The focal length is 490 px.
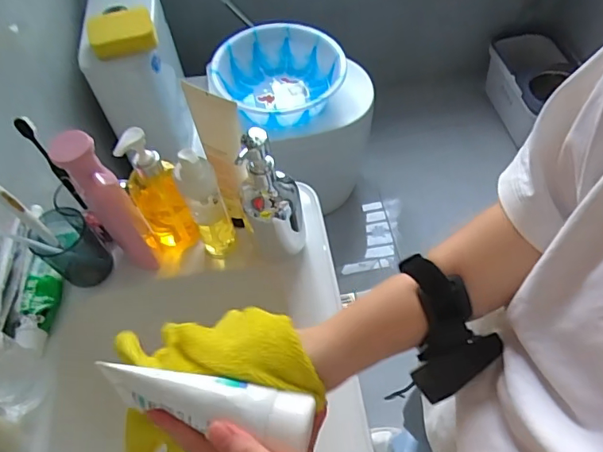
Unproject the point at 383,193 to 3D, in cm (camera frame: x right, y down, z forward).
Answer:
(28.1, -11.2, 168.0)

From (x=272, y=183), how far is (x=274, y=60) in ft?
2.845

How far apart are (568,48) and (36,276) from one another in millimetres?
1696

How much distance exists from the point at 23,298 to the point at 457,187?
4.665 ft

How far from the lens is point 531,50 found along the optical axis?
1.604 m

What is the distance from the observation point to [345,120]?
4.207ft

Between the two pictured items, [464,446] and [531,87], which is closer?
[464,446]

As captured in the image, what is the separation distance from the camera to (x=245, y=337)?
1.127 ft

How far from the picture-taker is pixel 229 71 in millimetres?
1260

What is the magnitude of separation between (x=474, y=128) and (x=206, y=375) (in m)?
1.604

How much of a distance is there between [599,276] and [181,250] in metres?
0.539

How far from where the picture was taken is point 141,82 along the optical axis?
107.9 cm

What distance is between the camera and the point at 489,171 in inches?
67.33

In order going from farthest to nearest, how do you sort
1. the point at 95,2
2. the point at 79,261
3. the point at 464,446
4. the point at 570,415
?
1. the point at 95,2
2. the point at 79,261
3. the point at 464,446
4. the point at 570,415

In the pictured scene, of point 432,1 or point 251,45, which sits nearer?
point 251,45

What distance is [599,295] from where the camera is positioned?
9.95 inches

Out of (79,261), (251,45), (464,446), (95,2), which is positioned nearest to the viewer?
(464,446)

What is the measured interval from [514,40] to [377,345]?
63.18 inches

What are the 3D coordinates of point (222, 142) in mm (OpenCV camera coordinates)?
(-90, -96, 569)

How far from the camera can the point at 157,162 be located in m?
0.606

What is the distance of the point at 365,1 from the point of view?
1.628m

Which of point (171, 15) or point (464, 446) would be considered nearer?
point (464, 446)

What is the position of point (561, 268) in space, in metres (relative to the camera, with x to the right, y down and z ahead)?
(0.155, 0.026, 0.288)
